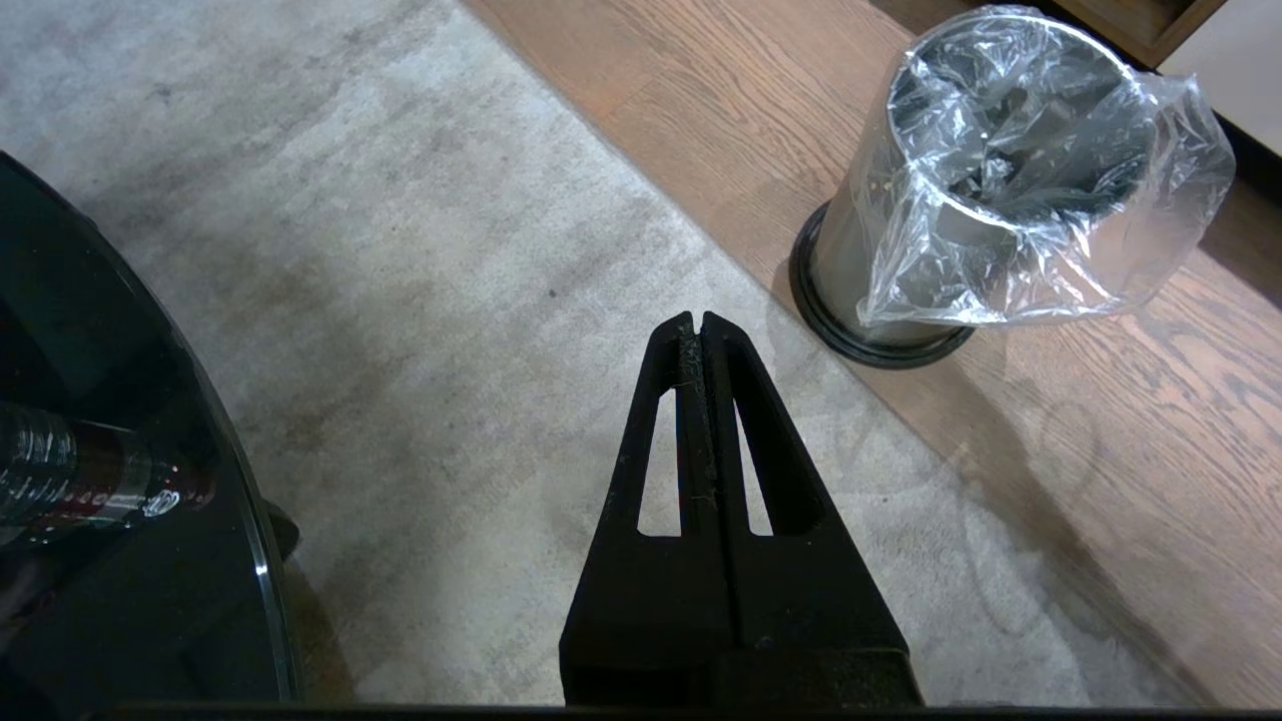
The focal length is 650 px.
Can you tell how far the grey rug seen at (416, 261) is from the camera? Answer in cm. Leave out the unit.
81.6
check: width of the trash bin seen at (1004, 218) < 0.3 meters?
yes
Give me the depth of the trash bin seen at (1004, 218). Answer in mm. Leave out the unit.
459
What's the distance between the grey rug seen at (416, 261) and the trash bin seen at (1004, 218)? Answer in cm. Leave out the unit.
64.8
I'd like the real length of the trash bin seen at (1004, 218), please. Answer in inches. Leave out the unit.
13.6
